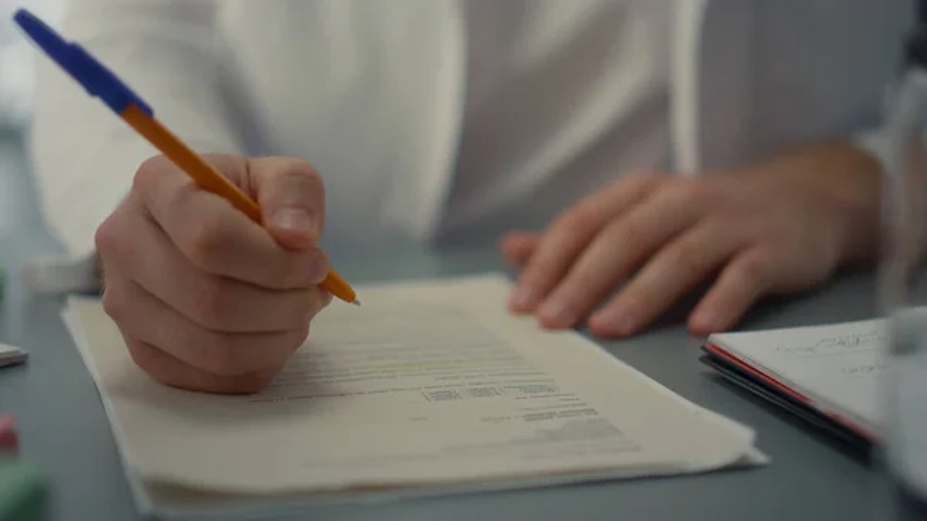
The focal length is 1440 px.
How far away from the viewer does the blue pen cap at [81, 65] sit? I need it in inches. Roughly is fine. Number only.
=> 18
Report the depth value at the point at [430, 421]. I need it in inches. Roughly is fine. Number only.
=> 19
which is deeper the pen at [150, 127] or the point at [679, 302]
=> point at [679, 302]
